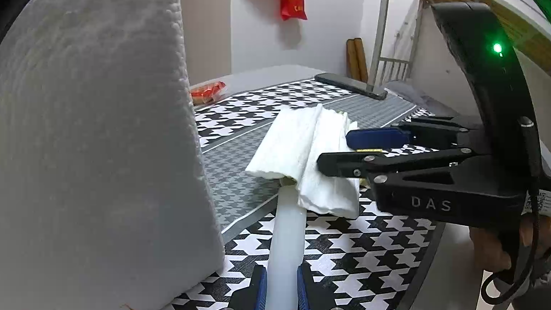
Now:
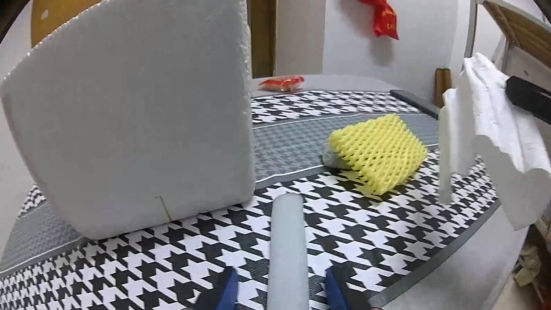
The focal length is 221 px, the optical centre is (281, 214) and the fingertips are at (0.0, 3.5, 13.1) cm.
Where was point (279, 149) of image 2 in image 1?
[227, 183]
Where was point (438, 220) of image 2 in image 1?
[405, 233]
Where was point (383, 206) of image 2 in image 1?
[344, 240]
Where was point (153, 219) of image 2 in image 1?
out of view
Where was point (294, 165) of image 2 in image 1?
[251, 200]
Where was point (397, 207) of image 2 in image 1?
[360, 236]
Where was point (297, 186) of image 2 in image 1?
[266, 227]
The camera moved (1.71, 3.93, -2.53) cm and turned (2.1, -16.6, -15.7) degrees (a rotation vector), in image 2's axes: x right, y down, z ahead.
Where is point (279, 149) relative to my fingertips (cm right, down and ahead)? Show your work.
Match in image 1: (227, 183)
Lens distortion: small
Without the rotation = (227, 183) rotated by (-2.1, 16.6, 15.7) degrees = (300, 187)
Parallax in y = 187 - 149 = 38 px
Pixels from centre = 187 - 214 = -27 px
Depth = (focal length · move down - pixels from centre · move ahead) / parallax = (221 · 3.93 - (-27) · (-2.53)) / 38 = (868.53 - 68.31) / 38 = 800.22 / 38 = 21.1 cm
Right of the camera = (x - centre x) · depth / focal length = (279 - 281) · 21.1 / 221 = -0.2 cm
Down from the camera = (y - centre y) · depth / focal length = (149 - 214) · 21.1 / 221 = -6.2 cm
Offset = (right, down, depth) - fingertips = (-0.2, -6.2, 21.1) - (0.0, 3.5, 13.1) = (-0.2, -9.7, 8.0) cm
Is that point where the fingertips would close? no
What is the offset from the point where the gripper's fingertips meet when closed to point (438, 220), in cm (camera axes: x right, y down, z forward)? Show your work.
Match in image 1: (405, 233)
Lens distortion: too large to triangulate
Estimated depth ≈ 14.8 cm
Right of the camera ≈ 12.9 cm
Down from the camera ≈ 0.5 cm
Offset = (right, down, depth) - fingertips = (12.9, 0.5, 14.8) - (0.0, 3.5, 13.1) = (12.9, -3.0, 1.7) cm
Is that point where the fingertips would close? no
